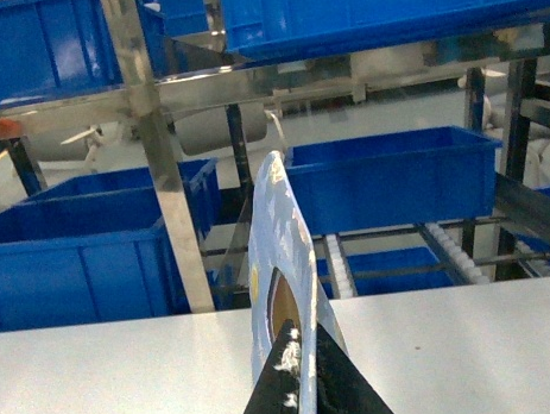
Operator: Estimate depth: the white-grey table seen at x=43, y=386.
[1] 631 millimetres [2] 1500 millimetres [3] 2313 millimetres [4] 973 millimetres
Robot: [1]
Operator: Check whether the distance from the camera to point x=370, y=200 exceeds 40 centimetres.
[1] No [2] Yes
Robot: [2]
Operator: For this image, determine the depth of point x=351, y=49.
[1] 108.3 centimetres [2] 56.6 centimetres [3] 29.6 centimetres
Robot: [2]
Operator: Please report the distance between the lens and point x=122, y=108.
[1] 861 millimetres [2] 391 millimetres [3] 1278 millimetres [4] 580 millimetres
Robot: [4]
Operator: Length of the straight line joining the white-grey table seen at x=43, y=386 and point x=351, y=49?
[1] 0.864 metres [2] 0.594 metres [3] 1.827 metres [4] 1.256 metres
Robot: [2]
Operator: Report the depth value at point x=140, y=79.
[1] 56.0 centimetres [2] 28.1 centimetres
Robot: [1]
